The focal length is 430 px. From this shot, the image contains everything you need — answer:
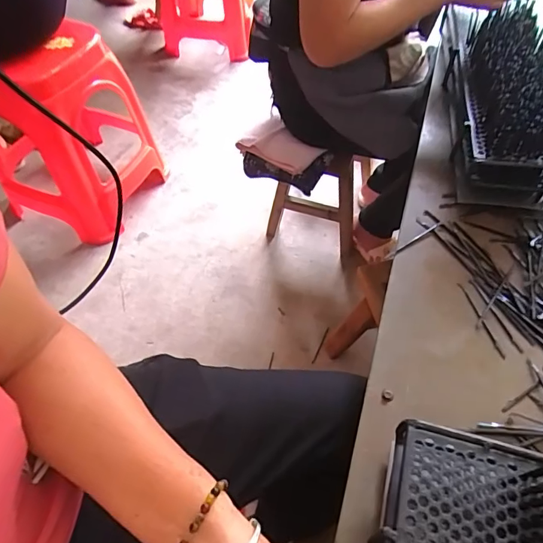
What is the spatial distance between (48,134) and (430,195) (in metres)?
0.994

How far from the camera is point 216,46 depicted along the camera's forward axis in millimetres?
2037

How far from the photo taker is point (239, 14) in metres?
1.992

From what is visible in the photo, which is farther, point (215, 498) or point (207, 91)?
point (207, 91)

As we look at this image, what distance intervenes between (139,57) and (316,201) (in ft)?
5.135

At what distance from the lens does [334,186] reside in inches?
43.00

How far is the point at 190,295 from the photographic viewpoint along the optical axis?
1.221 metres

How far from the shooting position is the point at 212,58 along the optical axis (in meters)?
2.089

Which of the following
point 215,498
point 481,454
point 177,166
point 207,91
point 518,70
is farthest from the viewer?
point 207,91

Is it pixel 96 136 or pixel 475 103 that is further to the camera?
pixel 96 136

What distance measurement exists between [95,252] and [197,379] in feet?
3.196

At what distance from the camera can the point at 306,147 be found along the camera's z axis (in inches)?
40.18

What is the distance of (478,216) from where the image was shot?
0.629 m

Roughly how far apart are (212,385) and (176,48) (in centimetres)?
208.1

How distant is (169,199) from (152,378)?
1.078 meters

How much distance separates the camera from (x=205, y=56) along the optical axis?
6.798ft

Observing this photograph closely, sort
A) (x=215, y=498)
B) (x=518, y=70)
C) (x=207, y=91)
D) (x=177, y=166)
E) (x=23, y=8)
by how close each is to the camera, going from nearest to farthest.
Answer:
(x=215, y=498), (x=518, y=70), (x=23, y=8), (x=177, y=166), (x=207, y=91)

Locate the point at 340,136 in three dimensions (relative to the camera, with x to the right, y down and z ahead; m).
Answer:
(0.151, -0.296, 0.939)

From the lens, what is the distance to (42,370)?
329 millimetres

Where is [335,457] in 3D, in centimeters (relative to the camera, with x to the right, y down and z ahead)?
(7.1, 20.3, 47.2)

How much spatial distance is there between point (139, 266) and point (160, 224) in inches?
6.81

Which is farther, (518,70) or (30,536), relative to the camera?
(518,70)

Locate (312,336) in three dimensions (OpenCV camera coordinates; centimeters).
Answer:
(11.0, 17.0, 113.9)
